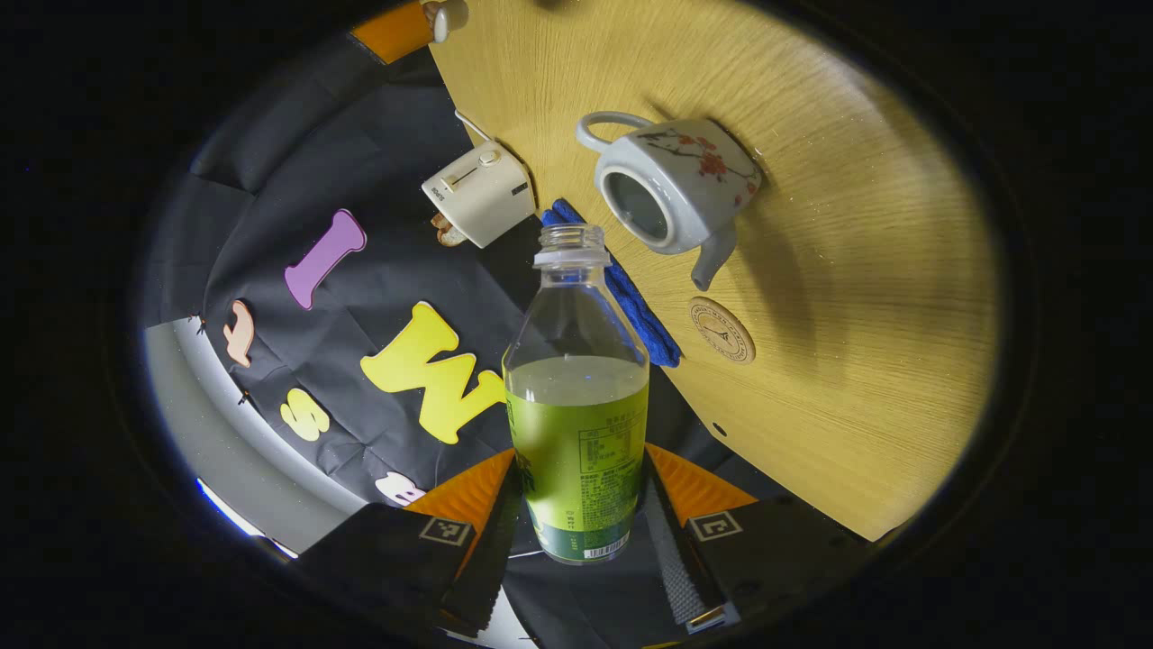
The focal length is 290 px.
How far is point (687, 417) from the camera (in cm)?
71.8
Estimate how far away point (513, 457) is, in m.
0.123
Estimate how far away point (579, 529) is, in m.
0.099
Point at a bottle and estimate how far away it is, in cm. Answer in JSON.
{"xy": [574, 366], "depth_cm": 9.3}
